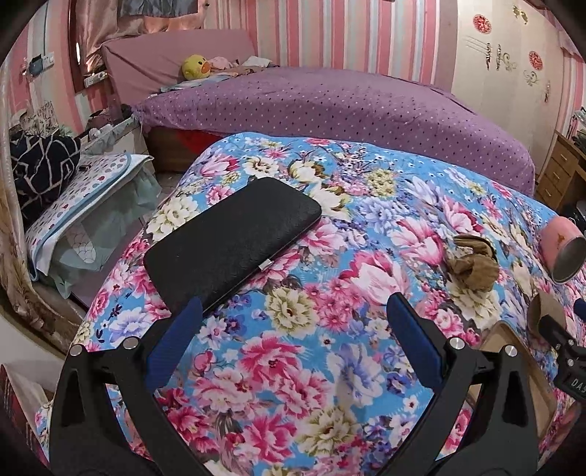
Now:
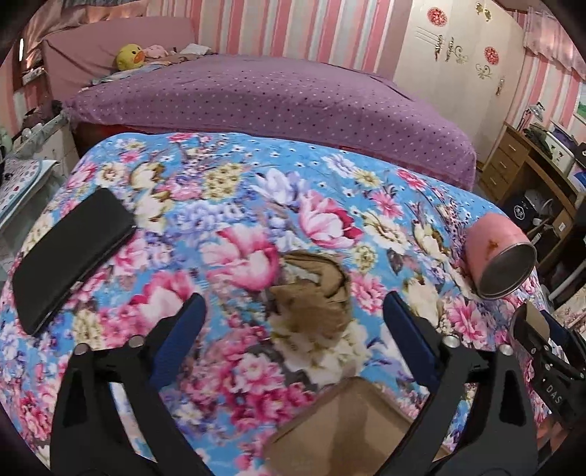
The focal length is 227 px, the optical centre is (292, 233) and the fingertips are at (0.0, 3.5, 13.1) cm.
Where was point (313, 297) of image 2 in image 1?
[486, 260]
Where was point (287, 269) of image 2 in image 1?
[449, 250]
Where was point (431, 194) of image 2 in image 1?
[516, 202]
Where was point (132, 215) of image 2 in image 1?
[317, 203]
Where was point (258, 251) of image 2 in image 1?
[429, 237]
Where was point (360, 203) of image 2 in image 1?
[476, 207]
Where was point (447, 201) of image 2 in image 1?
[526, 208]
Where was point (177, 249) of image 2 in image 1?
[368, 234]
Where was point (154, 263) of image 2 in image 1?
[352, 245]
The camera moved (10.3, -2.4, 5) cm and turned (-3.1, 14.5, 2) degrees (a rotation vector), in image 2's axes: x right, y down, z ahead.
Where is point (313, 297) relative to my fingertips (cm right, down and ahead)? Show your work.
Match in image 1: (486, 260)
Lens distortion: too large to triangulate
Estimated depth ≈ 11.1 cm
Right of the camera = (x - centre x) · depth / focal length = (313 - 292) · 11.1 / 227 = 1.0 cm
Down from the camera = (y - centre y) · depth / focal length = (297 - 233) · 11.1 / 227 = 3.1 cm
From the fingertips = (right, down, depth) - fingertips = (1.0, 3.1, 11.1) - (0.0, 3.5, 13.1) = (1.0, -0.4, -2.0) cm
Is that point where the fingertips would close? yes
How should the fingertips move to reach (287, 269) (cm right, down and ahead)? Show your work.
Match in image 1: (449, 250)
Lens distortion: too large to triangulate
Estimated depth ≈ 16.1 cm
Right of the camera = (x - centre x) · depth / focal length = (287 - 292) · 16.1 / 227 = -0.4 cm
Down from the camera = (y - centre y) · depth / focal length = (269 - 233) · 16.1 / 227 = 2.6 cm
From the fingertips = (right, down, depth) - fingertips = (-0.4, 2.6, 16.1) - (0.0, 3.5, 13.1) = (-0.4, -0.9, 3.0) cm
Is that point where the fingertips would close? no
